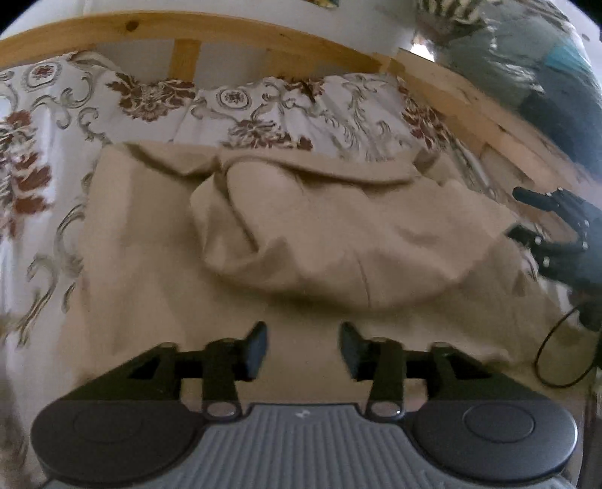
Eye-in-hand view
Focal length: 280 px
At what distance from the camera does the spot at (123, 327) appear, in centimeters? 15.2
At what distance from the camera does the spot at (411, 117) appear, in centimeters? 48.9
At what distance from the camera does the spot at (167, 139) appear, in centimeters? 30.4
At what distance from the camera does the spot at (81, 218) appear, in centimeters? 19.9
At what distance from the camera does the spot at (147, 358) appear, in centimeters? 8.0
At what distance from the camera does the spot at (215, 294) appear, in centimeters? 20.1
